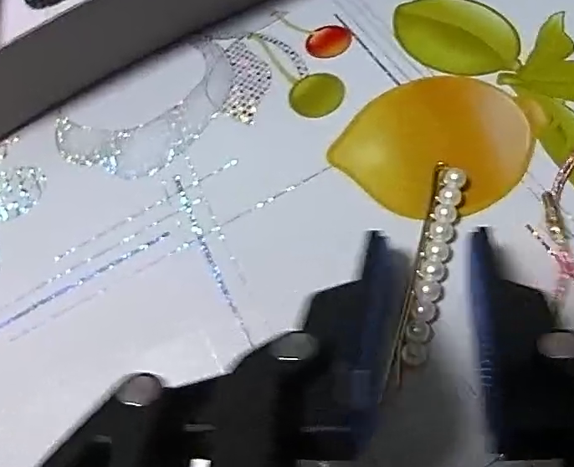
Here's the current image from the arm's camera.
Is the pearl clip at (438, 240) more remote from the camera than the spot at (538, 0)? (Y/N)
N
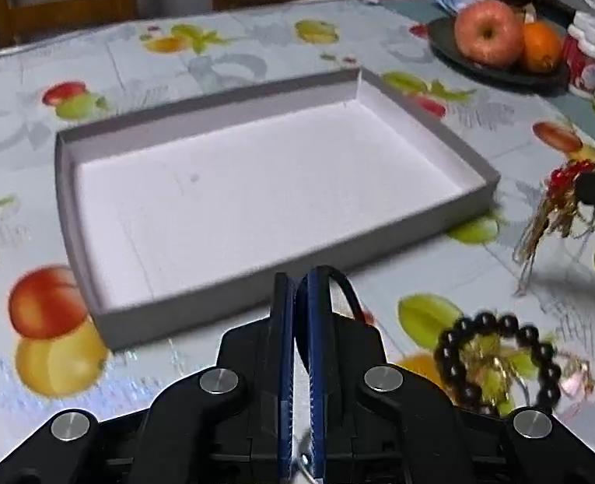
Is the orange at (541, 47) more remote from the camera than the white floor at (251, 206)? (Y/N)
Y
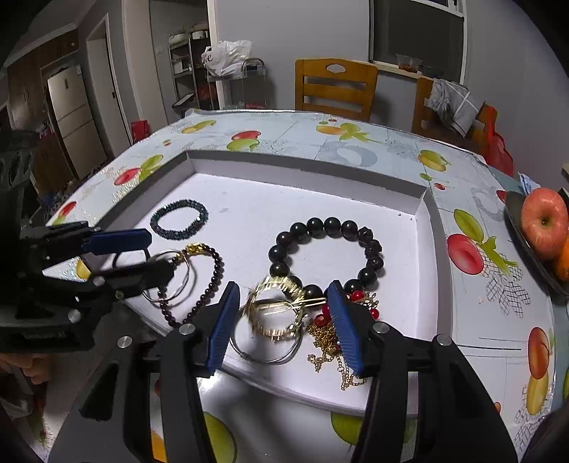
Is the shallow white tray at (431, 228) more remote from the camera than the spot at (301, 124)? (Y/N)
N
